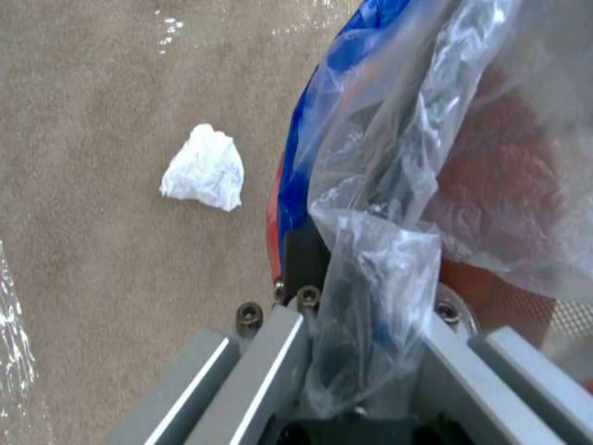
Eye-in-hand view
Question: Give me the depth of the surface at <124, 27>. Measure in centimeters.
Answer: 40.2 centimeters

Question: Give the depth of the surface at <84, 195> relative to the camera. Measure in centimeters.
Answer: 38.1 centimeters

Question: camera to the surface at <16, 81> distance pls
Measure in centimeters.
Answer: 35.9 centimeters

Question: Depth to the surface at <251, 219>, please. Measure in centimeters.
Answer: 46.8 centimeters

Question: Find the depth of the surface at <26, 246>. Measure in centimeters.
Answer: 35.8 centimeters

Question: Straight-line distance, the surface at <26, 246> to the surface at <16, 81> (centimeters)?
Answer: 14.9 centimeters

Question: depth from camera for the surface at <159, 72>
Measure in centimeters.
Answer: 41.6 centimeters

Question: Tell me how far into the scene the surface at <100, 275> sits, measured from the camera. Measure in centimeters.
Answer: 38.5 centimeters

